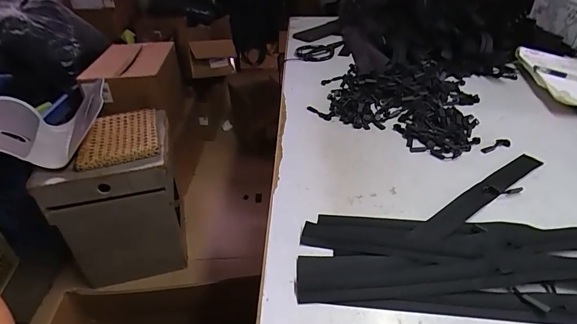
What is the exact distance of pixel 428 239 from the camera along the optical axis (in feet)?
1.375

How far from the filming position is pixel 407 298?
360 millimetres

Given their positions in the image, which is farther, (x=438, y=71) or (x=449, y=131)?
(x=438, y=71)

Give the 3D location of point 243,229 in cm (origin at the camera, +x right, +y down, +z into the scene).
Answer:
(-20.4, 30.5, 160.6)

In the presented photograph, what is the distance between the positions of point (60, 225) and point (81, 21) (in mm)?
974

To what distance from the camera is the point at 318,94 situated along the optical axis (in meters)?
0.718

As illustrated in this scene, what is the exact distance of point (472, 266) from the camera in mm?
376

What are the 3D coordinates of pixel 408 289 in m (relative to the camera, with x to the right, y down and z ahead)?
(0.125, 0.132, 0.367)

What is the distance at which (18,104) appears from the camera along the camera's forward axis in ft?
3.657

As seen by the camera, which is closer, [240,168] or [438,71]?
[438,71]

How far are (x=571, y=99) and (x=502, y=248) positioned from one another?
1.353 feet

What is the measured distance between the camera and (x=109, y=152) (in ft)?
3.530

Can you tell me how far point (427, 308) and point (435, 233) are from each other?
4.09 inches

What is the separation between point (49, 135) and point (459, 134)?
1.205 m

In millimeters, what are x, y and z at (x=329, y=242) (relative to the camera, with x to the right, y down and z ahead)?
(49, 96, 421)

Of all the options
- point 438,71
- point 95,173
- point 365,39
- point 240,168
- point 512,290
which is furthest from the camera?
point 240,168

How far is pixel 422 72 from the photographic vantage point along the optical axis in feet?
2.609

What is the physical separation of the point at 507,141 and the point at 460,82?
9.63 inches

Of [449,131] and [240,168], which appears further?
[240,168]

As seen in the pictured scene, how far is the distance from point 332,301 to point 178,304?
25.61 inches

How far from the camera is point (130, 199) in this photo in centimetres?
110.5

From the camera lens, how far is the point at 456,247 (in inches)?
15.92

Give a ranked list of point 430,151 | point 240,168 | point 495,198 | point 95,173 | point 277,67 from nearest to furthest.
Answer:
point 495,198
point 430,151
point 95,173
point 240,168
point 277,67
